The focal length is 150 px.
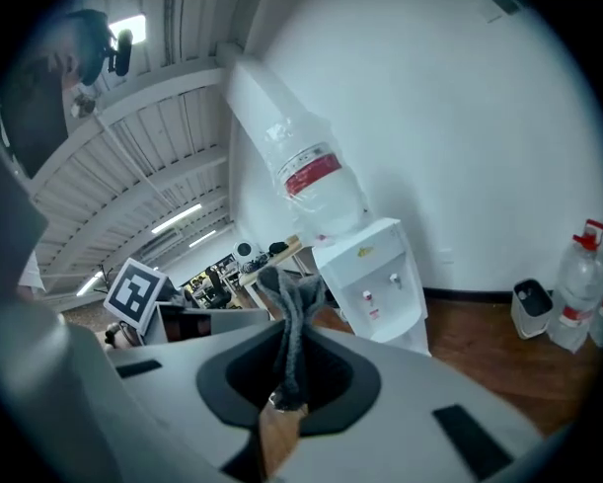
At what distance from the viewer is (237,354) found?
2.21 inches

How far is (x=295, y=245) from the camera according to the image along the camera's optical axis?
1735 mm

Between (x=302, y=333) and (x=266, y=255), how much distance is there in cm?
174.9

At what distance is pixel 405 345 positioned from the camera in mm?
567

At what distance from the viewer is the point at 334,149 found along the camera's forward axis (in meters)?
0.430

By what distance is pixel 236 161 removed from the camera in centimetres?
238.5

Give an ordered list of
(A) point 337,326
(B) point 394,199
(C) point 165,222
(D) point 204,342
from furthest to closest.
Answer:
(C) point 165,222 > (A) point 337,326 > (B) point 394,199 > (D) point 204,342

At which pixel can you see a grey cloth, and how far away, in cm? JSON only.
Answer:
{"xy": [290, 318], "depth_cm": 9.5}

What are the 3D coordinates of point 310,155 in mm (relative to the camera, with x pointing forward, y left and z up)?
(414, -28, 259)

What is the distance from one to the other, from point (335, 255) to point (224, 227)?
4.818 meters

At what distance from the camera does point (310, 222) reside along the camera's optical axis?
50.9cm

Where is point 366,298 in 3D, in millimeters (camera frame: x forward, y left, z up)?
(431, -206, -179)

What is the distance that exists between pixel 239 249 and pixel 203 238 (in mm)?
3595

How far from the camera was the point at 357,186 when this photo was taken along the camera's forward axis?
0.470 meters

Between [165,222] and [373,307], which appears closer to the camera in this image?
[373,307]

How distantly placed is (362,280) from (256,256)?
5.156 feet

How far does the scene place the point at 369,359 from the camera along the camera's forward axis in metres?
0.055

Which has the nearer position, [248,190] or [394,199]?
[394,199]
